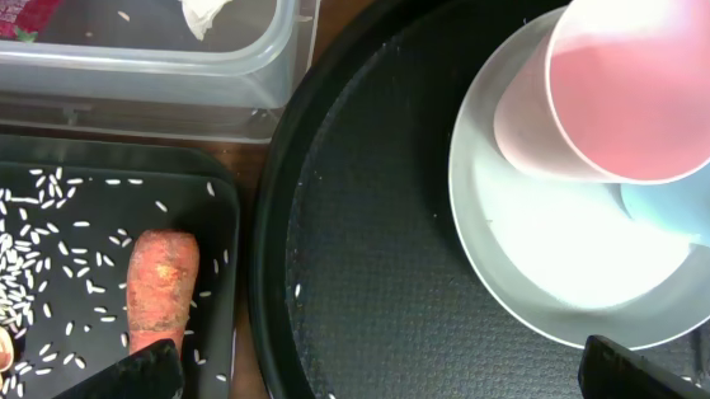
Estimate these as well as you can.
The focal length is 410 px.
Tell me the sideways offset of the shallow black tray at (220,277) relative to the end effector. Reply in plain English.
Roughly 8.7cm left for the shallow black tray at (220,277).

Relative distance to fingertips: is the carrot at (161,290) or the plate at (574,277) closer? Reply in plain English.
The carrot is the nearer one.

For the next grasp on the round black tray at (360,240), shift left or shift right? Reply in plain English.
Confirmed: left.

Along the tool's pointing axis, how far past the tip is the round black tray at (360,240)? Reply in plain English.
Close to 12.8cm.

Tell me the sideways distance I'd have to cover to line up with the tissue at (212,4). Reply in plain English.
8.5cm left.

